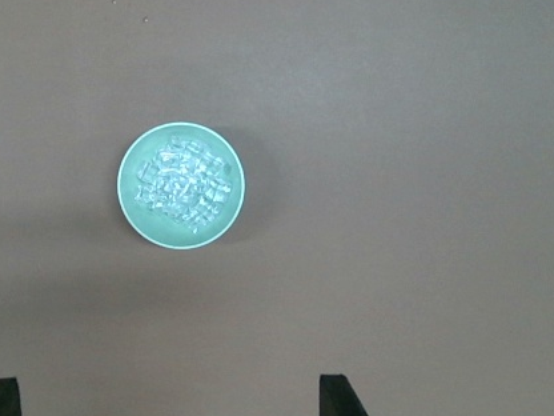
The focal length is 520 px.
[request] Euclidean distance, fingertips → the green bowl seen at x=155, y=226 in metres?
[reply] 0.413 meters away.
